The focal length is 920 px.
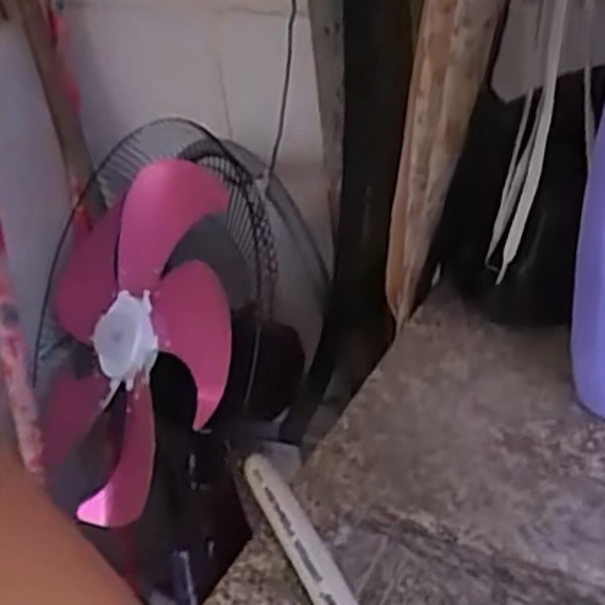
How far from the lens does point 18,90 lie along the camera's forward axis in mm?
1019

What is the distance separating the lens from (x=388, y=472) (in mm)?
525

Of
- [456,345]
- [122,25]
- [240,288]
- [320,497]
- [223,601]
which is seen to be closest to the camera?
[223,601]

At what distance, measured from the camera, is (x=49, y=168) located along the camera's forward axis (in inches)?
39.89

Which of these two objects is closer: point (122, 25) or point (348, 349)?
point (348, 349)

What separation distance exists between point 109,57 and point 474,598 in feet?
2.54

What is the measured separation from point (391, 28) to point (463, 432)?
1.361 feet

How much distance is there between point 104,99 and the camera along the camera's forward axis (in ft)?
3.58

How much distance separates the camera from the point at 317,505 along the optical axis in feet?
1.67

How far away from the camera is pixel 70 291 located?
1.04 meters

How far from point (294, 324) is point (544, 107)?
15.85 inches

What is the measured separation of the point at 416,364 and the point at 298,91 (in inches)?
15.20

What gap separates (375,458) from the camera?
53.0 cm

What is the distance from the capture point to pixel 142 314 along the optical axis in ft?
2.71

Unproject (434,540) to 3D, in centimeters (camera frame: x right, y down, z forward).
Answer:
(7.4, 13.3, 50.0)

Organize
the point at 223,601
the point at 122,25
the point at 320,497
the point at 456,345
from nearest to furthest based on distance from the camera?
the point at 223,601 → the point at 320,497 → the point at 456,345 → the point at 122,25

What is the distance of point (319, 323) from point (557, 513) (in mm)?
437

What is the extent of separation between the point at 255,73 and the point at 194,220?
0.19 metres

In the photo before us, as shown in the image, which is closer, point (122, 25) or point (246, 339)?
point (246, 339)

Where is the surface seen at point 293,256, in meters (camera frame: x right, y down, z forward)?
(-0.008, -0.041, 0.844)

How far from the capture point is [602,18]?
0.66 m

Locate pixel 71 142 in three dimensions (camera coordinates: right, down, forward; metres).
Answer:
(-0.241, -0.166, 0.983)

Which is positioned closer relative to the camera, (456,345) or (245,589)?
(245,589)
